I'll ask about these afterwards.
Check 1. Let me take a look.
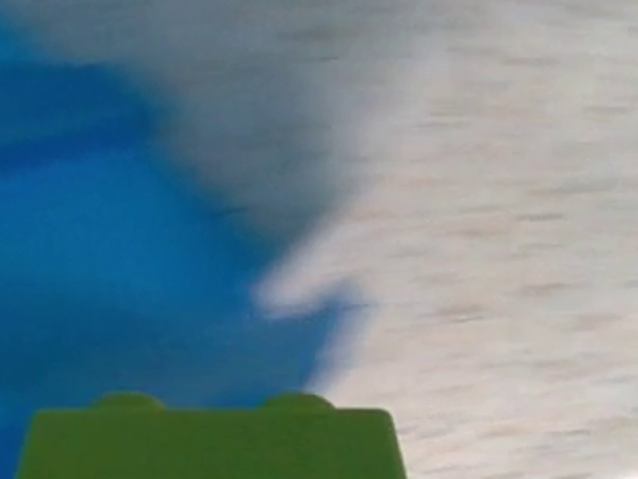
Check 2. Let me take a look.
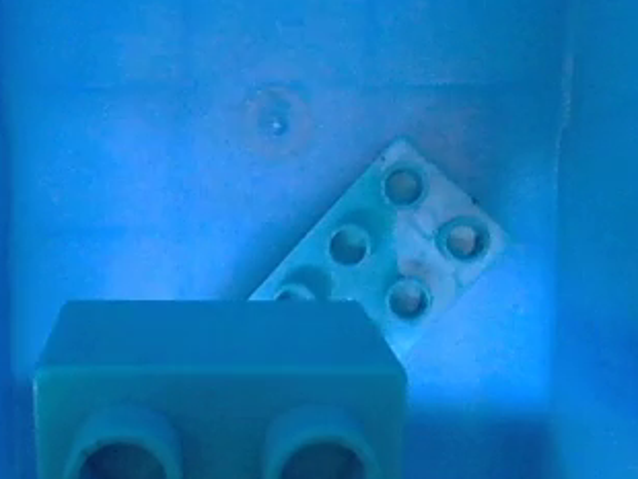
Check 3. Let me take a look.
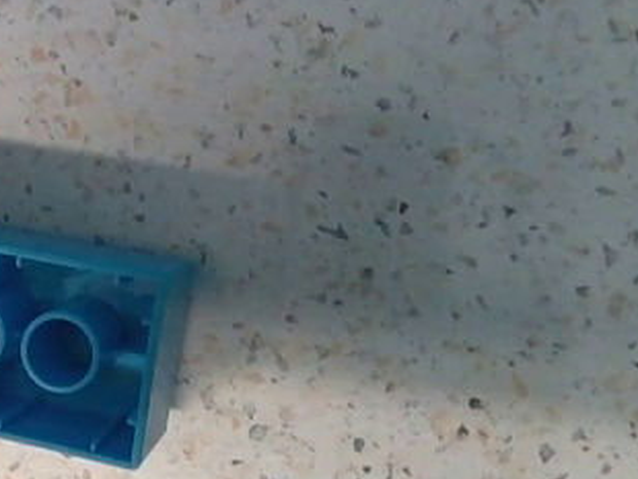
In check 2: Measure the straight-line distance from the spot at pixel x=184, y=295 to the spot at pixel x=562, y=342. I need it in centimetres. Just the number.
8.4
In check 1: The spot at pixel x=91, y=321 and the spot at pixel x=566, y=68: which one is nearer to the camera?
spot at pixel x=566, y=68
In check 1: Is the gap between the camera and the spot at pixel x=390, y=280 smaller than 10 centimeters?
No.
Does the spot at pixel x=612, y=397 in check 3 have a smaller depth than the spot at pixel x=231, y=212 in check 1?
Yes.
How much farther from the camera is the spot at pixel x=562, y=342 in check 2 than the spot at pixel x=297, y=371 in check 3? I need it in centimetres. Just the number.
3.9
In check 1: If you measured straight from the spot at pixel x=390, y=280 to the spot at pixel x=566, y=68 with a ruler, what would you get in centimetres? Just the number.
5.4
